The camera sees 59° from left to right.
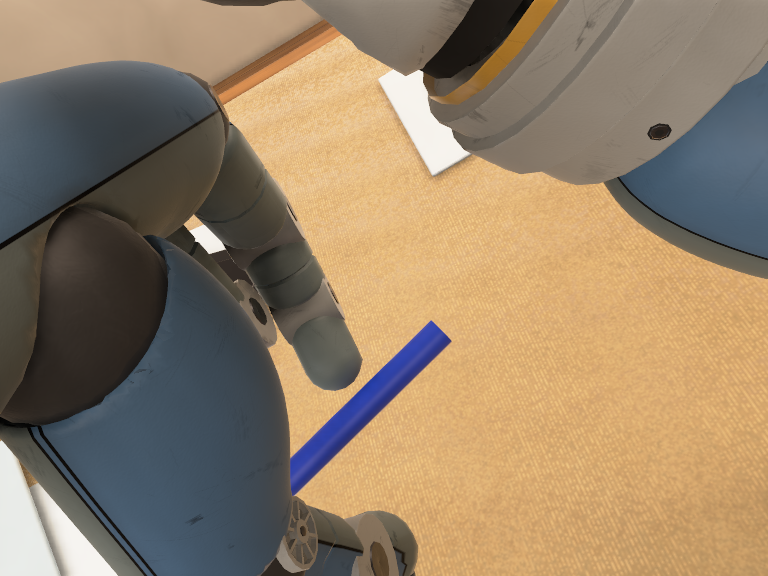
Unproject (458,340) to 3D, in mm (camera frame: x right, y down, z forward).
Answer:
(49, 35, 450)

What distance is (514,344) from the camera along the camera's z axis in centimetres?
43.0

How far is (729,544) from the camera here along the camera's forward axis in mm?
320

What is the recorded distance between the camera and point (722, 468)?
33.9 cm

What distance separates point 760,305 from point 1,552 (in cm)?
54.5

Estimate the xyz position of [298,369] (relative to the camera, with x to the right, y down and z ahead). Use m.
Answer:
(-0.062, 0.059, 0.497)

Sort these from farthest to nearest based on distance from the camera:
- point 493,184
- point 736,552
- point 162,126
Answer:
point 493,184 > point 736,552 > point 162,126

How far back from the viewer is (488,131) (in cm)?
13.6

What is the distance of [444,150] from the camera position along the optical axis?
21.74 inches

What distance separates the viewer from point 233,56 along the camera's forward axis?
92.88 inches

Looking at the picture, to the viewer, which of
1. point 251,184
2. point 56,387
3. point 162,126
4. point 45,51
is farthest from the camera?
point 45,51

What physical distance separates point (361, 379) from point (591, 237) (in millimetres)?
181

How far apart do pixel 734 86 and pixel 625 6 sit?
3.0 cm

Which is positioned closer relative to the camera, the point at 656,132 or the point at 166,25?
the point at 656,132

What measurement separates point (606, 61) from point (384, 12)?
0.124ft

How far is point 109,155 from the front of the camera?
12.7 cm

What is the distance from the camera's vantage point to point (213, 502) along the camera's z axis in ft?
0.419

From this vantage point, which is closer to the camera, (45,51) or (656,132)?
(656,132)

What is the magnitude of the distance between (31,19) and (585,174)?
7.962 ft

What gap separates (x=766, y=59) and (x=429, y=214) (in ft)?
1.342

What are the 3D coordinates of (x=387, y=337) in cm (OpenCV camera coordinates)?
(0.2, 3.5, 47.7)

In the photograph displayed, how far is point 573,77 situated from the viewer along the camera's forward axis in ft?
0.373

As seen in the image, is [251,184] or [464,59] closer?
[464,59]
